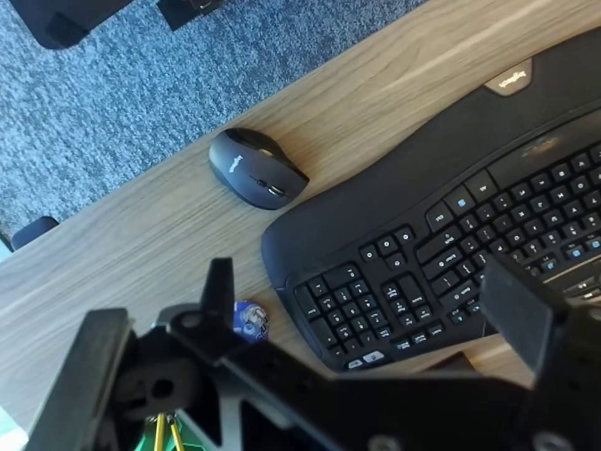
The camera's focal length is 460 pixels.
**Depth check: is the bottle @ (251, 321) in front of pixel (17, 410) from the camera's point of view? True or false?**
True.

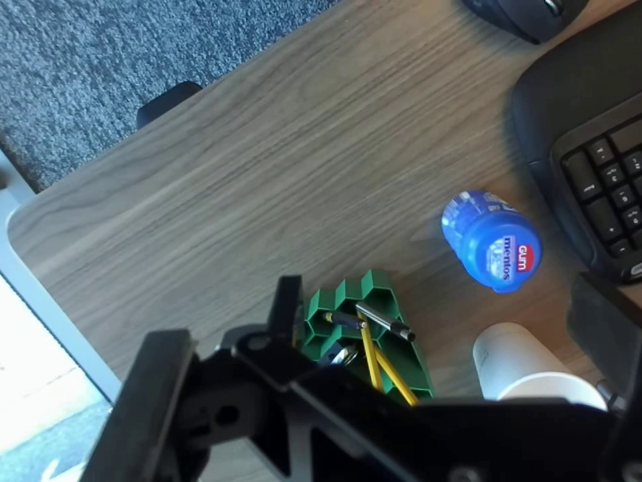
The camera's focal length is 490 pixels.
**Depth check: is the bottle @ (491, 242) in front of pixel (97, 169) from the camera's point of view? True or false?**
True.

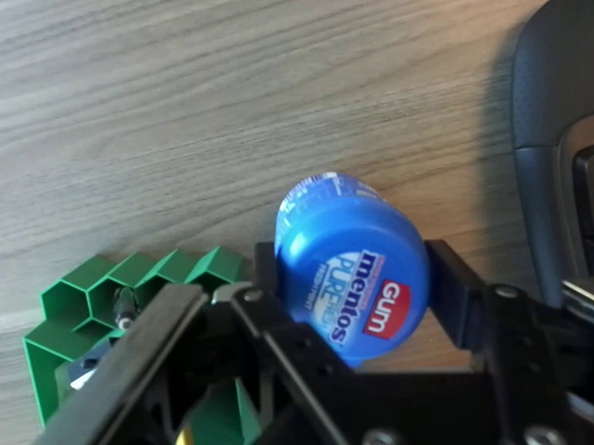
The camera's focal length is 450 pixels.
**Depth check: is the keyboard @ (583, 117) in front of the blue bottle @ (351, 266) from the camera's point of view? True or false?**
False.

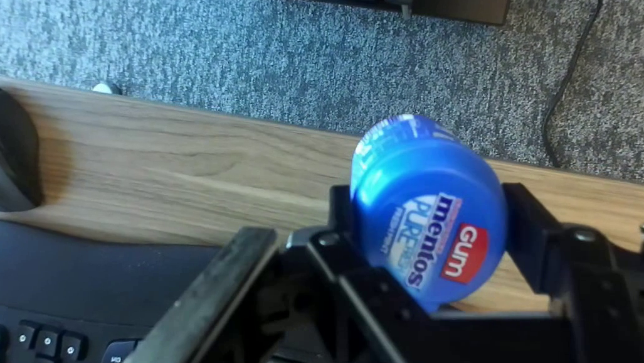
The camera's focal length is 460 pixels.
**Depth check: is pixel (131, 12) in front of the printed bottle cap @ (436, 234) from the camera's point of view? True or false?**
False.

